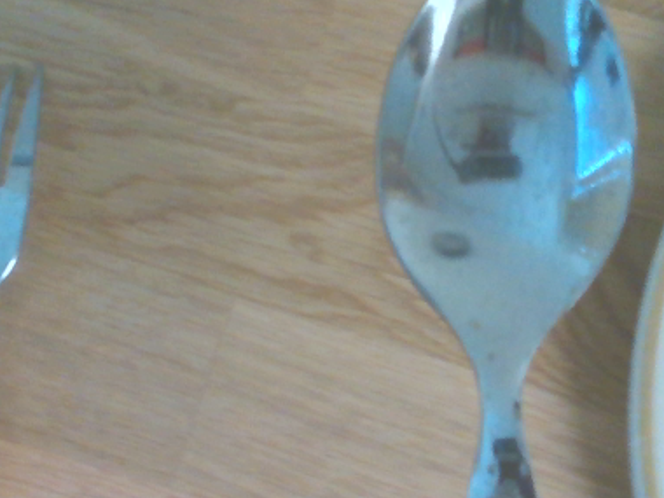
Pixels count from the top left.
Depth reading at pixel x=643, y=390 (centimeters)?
24.6 cm
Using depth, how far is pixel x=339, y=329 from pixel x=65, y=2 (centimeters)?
10.9 cm
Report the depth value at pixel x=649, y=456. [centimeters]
24.5 cm
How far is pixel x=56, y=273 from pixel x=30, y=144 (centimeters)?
3.3 cm
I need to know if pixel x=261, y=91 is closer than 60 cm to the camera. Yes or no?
yes
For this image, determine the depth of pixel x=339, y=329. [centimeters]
26.6 cm
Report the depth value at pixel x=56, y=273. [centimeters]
26.2 cm
